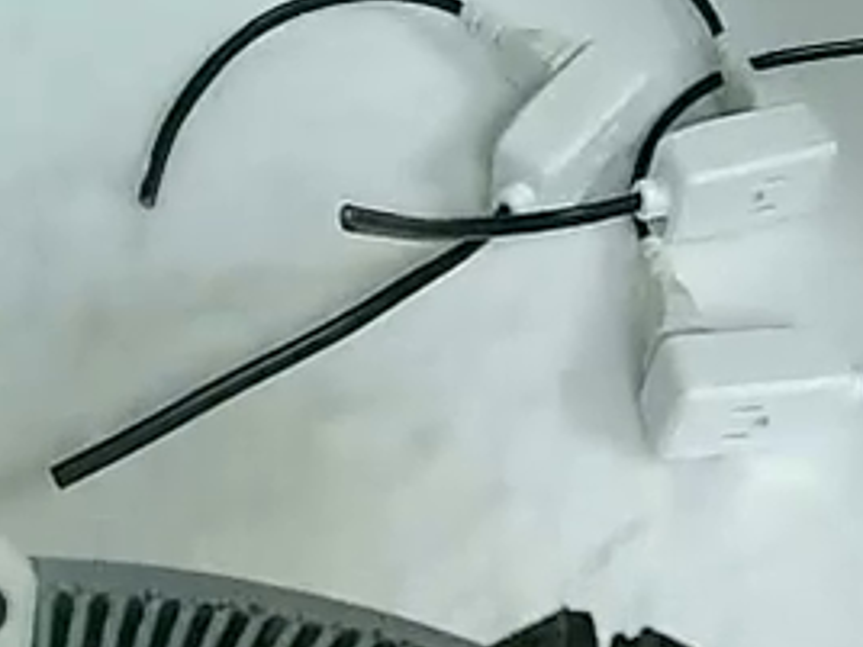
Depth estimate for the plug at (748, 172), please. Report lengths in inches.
around 15.5 inches

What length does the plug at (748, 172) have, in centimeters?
around 5.5 centimeters

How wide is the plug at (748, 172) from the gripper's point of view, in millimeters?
around 33 millimeters

